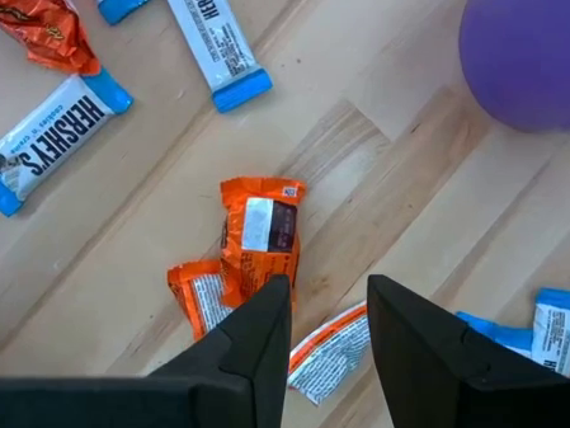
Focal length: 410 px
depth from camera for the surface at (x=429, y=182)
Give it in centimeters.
That's 25.7 centimeters.

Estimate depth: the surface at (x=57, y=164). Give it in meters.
Close to 0.231 meters.

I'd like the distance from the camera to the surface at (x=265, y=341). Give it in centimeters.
The depth is 6.8 centimeters.

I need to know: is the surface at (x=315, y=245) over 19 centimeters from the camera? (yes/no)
yes

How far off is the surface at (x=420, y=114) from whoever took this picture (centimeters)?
Roughly 25.1 centimeters.

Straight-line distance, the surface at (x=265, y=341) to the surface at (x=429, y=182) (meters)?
Somewhere around 0.214 meters.

